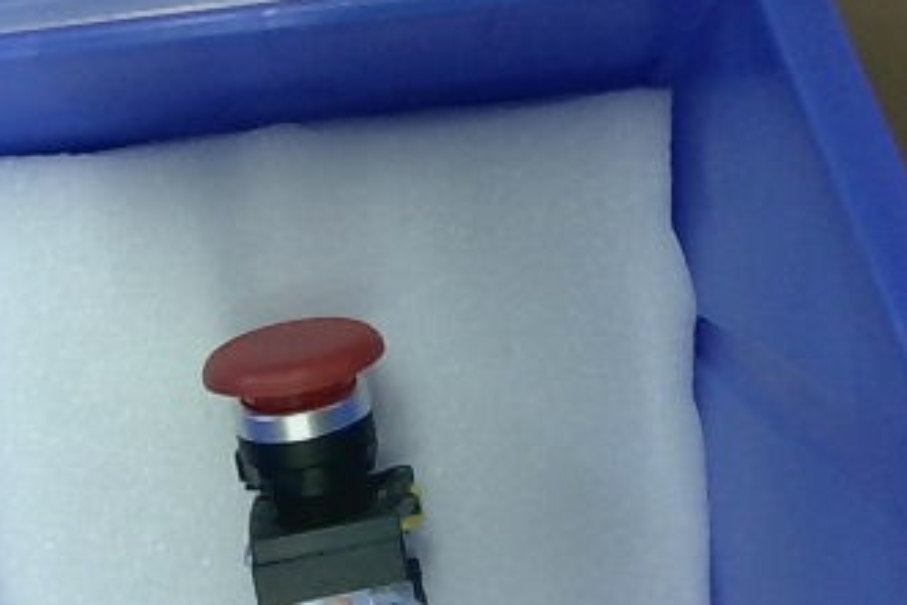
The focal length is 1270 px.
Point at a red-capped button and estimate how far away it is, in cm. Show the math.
Pixel: (286, 368)
Opposite edges: (207, 383), (382, 349)
Span in pixels = sqrt((382 - 207)^2 + (383 - 349)^2) = 178 px
Physical span ≈ 3.6 cm
Distance = focal length * physical span / span in pixels = 1270 * 3.6 / 178 = 25.7 cm
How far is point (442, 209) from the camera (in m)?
0.28
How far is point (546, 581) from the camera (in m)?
0.29
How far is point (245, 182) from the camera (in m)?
0.28
